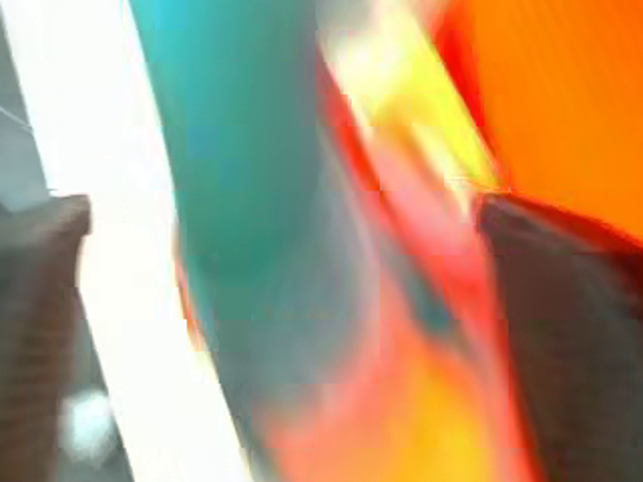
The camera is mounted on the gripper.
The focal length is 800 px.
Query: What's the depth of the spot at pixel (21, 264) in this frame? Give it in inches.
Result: 2.9
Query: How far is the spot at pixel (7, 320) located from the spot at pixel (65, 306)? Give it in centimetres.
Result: 1.8
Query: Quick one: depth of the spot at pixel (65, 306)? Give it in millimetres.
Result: 87
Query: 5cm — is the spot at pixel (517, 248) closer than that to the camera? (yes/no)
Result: no
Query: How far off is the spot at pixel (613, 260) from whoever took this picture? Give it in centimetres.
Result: 7.8
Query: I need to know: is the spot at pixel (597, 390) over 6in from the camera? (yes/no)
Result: no
